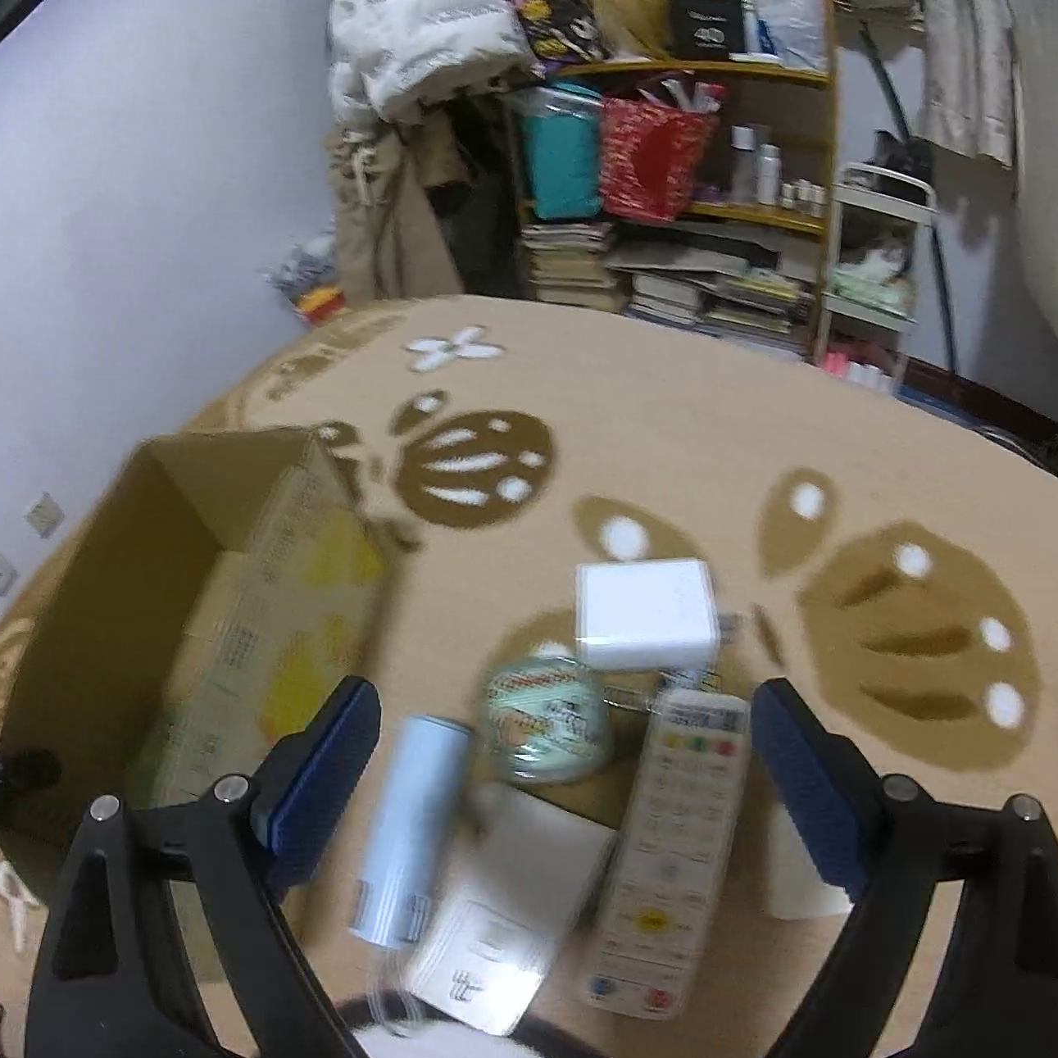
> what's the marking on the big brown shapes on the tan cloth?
They have white spots and stripes or darker brown streaks on them.
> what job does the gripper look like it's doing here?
It looks like it's picking up small items on the bed-like surface, probably to put them in the open cardboard box.
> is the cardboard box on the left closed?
No, it's open.
> Grasp planning: width of the round patterned tin seen at [547, 722]?
around 5.6 centimeters
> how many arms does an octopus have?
An octopus has eight arms.
